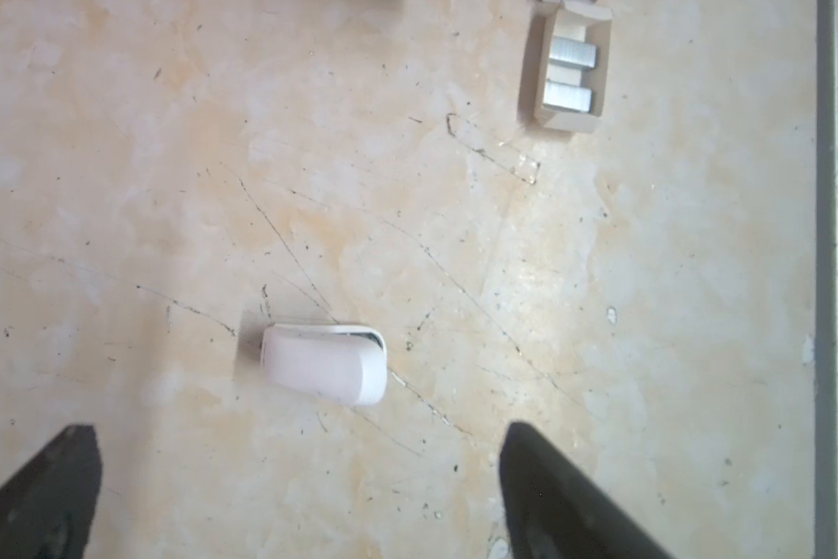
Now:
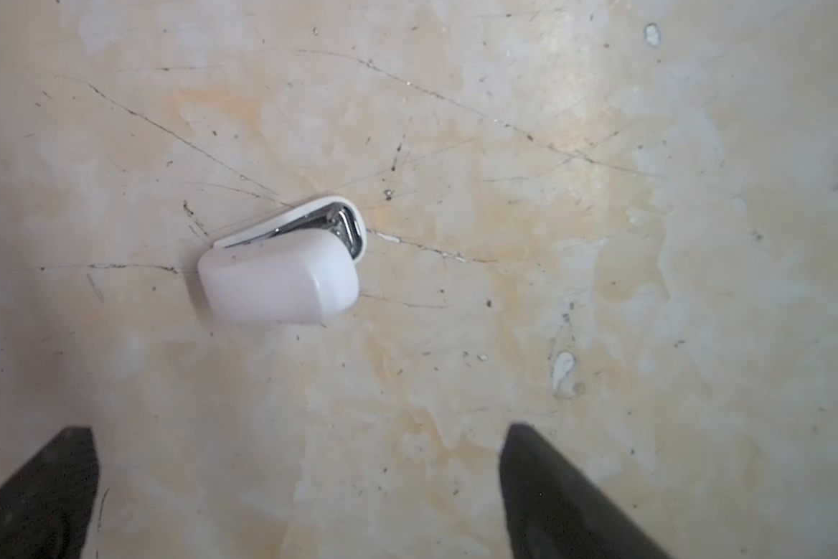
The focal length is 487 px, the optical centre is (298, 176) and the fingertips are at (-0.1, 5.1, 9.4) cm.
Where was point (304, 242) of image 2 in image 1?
[359, 342]
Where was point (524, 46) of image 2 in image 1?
[528, 284]
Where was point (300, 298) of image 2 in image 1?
[349, 379]
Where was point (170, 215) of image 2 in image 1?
[250, 290]
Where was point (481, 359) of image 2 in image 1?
[436, 516]
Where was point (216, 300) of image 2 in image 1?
[273, 361]
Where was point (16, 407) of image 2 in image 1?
[51, 391]
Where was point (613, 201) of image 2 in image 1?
[564, 423]
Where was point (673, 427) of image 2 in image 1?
out of view
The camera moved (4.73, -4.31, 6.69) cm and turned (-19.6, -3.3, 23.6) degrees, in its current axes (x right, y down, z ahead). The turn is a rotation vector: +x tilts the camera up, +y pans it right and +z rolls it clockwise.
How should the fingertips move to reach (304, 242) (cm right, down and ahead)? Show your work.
In image 1: (359, 342)
Lens distortion: small, but non-square pixels can throw off triangulation
Depth by eye ~ 15.2 cm
Right of the camera ~ 0.2 cm
Down from the camera ~ 1.9 cm
Offset = (right, down, depth) - fingertips = (0.2, 1.9, 15.2) - (-0.1, 5.1, 9.4) = (0.3, -3.2, 5.8) cm
Would the fingertips close on that exact spot? no
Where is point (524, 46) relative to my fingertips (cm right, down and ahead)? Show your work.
In image 1: (528, 284)
Lens distortion: small, but non-square pixels can throw off triangulation
Depth by eye ~ 17.7 cm
Right of the camera ~ 8.2 cm
Down from the camera ~ -4.4 cm
Offset = (right, down, depth) - fingertips = (8.2, -4.4, 17.7) - (-0.1, 5.1, 9.4) = (8.3, -9.5, 8.3) cm
Would the fingertips close on that exact spot? no
